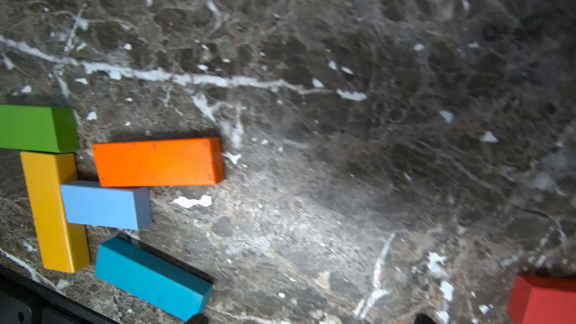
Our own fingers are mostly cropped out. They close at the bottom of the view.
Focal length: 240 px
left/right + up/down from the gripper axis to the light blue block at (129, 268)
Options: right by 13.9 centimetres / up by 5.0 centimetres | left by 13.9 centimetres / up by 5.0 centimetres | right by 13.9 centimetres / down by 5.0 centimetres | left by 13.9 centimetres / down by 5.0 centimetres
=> left by 13.9 centimetres / down by 5.0 centimetres
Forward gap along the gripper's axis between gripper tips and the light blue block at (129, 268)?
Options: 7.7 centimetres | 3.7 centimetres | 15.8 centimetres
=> 7.7 centimetres
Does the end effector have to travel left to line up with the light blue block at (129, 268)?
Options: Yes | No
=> Yes
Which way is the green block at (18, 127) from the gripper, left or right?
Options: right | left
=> left
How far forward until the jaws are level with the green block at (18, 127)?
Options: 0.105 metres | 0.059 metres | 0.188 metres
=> 0.105 metres
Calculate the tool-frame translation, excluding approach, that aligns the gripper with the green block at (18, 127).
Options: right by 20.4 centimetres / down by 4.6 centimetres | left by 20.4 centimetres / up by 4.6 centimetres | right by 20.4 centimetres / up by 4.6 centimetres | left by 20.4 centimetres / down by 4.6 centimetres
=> left by 20.4 centimetres / up by 4.6 centimetres
